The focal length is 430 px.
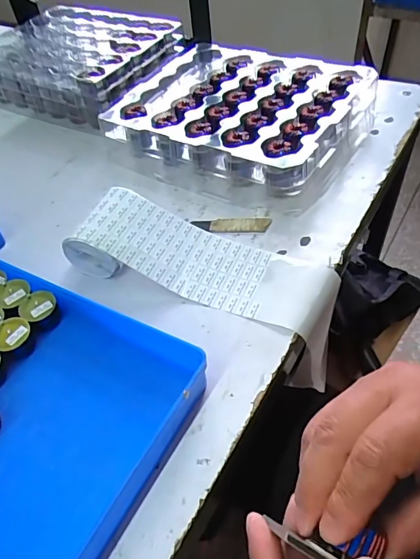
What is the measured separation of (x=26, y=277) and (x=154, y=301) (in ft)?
0.43

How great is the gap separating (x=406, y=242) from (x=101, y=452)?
1.36m

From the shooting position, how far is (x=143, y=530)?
0.973 feet

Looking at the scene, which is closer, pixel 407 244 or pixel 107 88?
pixel 107 88

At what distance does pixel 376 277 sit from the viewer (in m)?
0.79

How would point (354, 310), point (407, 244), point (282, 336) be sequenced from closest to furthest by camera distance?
point (282, 336), point (354, 310), point (407, 244)

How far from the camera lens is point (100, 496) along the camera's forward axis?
1.040 ft

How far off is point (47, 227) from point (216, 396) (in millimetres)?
327

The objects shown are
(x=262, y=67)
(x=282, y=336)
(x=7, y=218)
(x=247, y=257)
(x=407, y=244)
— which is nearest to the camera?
(x=282, y=336)

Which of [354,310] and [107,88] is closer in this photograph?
[107,88]

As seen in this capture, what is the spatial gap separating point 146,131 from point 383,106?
1.138ft

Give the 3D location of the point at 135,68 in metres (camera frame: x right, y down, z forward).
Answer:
(-0.118, -0.334, 0.683)

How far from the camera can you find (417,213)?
4.941 ft

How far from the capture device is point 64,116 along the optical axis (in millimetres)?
692

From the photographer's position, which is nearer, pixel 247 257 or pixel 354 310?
pixel 247 257

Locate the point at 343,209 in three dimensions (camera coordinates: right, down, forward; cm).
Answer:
(15.5, -8.2, 50.0)

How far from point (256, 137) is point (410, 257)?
1090 millimetres

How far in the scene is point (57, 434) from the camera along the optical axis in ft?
1.15

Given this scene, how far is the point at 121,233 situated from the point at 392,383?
1.014ft

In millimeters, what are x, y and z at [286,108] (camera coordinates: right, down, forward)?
(96, -214, 541)

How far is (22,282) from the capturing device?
429 millimetres

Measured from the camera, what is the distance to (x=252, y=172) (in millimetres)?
512

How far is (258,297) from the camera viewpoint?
42.3cm
